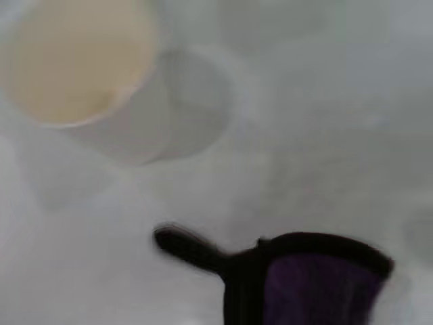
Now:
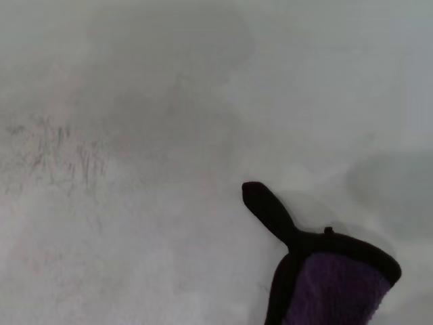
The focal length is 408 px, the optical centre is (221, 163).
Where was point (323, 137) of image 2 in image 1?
out of view
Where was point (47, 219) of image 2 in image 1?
out of view
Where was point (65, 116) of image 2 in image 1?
out of view
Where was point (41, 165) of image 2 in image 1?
out of view
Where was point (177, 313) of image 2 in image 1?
out of view
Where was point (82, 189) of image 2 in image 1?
out of view
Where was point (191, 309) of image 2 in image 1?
out of view
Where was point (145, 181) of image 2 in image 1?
out of view
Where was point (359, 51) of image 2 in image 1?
out of view
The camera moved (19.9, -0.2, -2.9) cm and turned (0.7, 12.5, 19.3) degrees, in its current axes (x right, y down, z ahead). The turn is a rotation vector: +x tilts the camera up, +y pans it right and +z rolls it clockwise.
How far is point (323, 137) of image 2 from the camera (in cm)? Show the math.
Same point in image 1: out of view, so can't triangulate
Depth ≈ 25.9 cm
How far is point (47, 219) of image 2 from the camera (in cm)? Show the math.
Same point in image 1: out of view, so can't triangulate
Depth ≈ 25.2 cm
